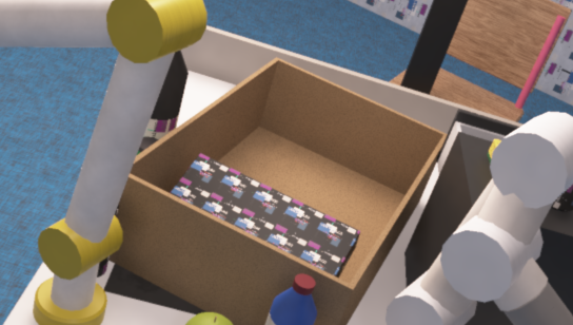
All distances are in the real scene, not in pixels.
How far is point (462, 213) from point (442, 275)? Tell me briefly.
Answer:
The estimated distance from point (442, 275) to point (462, 213) is 0.15 m.
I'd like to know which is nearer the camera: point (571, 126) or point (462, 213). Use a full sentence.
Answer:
Comparing how far point (571, 126) and point (462, 213) are from the camera, the nearer is point (571, 126).
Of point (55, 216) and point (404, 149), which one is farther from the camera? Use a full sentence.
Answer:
Between point (404, 149) and point (55, 216), the more distant from the lens is point (55, 216).
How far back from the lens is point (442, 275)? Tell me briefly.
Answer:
Along the camera's viewing axis, point (442, 275) is 1.12 m out.
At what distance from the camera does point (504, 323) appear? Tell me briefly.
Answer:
The camera is separated from point (504, 323) by 1.30 m.
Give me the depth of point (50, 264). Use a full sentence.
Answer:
Seen from the camera, point (50, 264) lies at a depth of 1.10 m.
